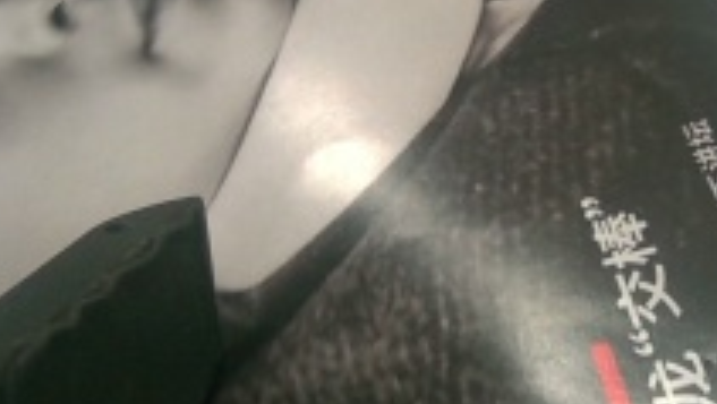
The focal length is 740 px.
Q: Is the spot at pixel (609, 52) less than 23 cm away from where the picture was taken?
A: Yes
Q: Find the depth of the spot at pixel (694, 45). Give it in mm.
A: 100 mm
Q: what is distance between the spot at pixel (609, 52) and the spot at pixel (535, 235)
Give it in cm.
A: 3.2 cm
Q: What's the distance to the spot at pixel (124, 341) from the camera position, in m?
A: 0.076 m
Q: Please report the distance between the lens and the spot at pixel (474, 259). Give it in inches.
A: 3.7 in
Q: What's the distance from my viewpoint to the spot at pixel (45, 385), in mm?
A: 65 mm
